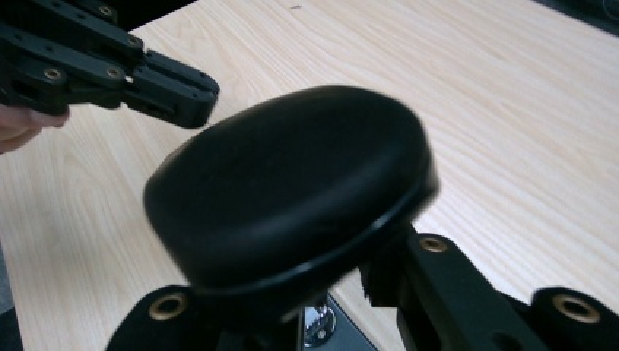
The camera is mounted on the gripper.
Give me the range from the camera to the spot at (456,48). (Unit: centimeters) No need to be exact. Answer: Maybe 35 centimeters.
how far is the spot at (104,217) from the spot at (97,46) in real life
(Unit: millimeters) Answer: Looks like 164 millimeters.
